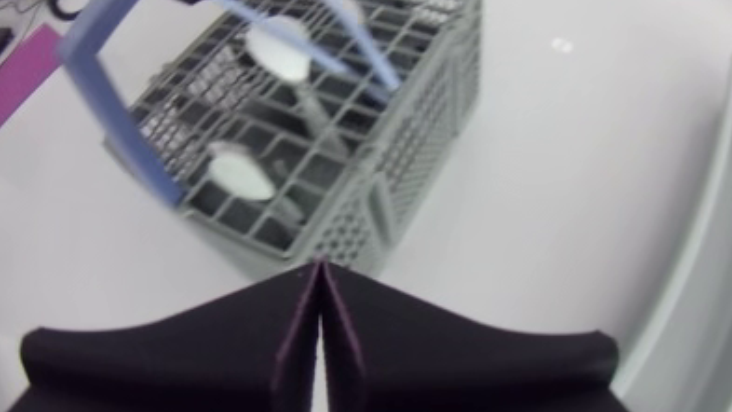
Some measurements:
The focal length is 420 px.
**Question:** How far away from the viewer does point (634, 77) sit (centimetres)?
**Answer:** 31.9

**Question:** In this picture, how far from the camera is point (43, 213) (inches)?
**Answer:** 13.8

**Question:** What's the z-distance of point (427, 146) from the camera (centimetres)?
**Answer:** 25.5

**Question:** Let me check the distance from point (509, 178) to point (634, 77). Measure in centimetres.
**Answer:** 17.2

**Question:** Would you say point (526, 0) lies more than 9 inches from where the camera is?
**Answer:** Yes

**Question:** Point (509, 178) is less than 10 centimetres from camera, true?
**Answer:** No

